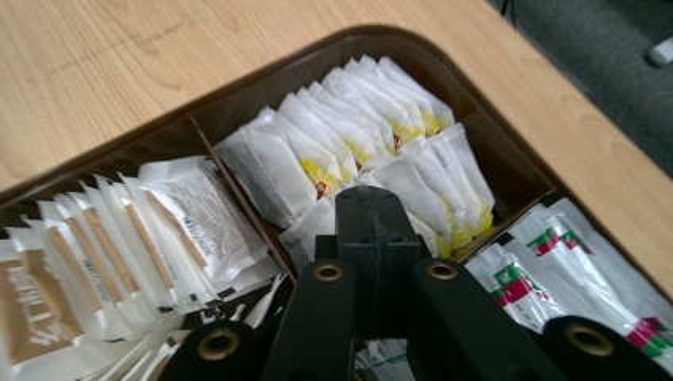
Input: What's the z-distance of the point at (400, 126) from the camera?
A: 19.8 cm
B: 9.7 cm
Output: A: 19.8 cm
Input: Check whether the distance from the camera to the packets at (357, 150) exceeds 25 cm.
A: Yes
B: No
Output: B: No
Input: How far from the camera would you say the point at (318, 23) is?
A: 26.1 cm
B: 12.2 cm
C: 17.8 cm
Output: A: 26.1 cm
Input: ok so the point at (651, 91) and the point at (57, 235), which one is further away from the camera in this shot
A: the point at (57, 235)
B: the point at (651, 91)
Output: B: the point at (651, 91)
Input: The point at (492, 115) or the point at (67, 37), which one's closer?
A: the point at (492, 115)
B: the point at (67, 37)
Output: A: the point at (492, 115)
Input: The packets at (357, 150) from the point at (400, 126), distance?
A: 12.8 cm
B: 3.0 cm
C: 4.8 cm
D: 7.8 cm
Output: B: 3.0 cm
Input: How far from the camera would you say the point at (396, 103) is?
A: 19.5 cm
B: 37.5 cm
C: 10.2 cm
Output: A: 19.5 cm
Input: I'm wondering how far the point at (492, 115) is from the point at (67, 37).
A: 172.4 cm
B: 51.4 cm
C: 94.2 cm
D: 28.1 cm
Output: D: 28.1 cm
